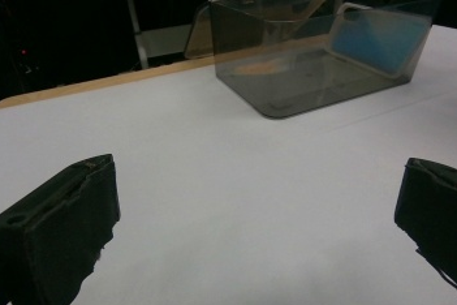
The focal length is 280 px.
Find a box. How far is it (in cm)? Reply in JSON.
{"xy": [280, 84], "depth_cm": 27.9}
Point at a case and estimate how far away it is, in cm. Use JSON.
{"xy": [376, 39], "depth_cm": 29.6}
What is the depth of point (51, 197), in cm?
6.6
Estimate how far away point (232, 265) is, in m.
0.170
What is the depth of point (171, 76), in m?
0.418
